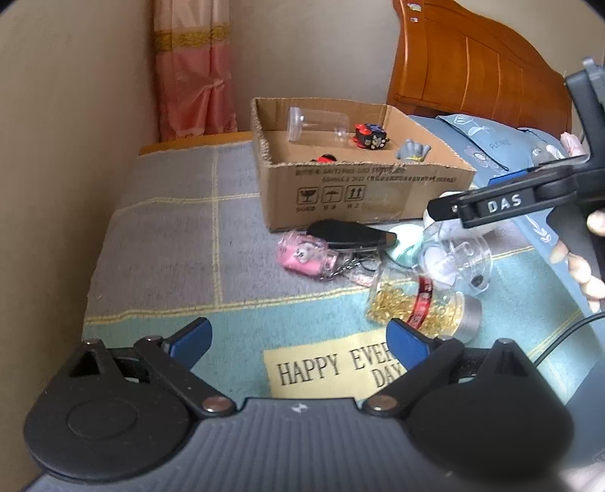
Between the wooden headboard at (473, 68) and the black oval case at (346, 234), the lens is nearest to the black oval case.
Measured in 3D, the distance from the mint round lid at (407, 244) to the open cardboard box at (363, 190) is 6.8cm.
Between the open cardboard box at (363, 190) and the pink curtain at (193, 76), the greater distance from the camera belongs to the pink curtain.
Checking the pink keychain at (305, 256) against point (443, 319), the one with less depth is point (443, 319).
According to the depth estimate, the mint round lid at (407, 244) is 25.8cm from the camera.
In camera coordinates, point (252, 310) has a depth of 21.9cm.
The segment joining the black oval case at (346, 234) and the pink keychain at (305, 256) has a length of 5.0cm.
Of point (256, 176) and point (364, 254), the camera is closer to point (364, 254).
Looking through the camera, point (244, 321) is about 21.1cm away.
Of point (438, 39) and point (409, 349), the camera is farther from point (438, 39).
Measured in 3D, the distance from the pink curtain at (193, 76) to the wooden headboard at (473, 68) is 118.8cm.
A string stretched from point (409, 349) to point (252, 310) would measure 13.8cm.
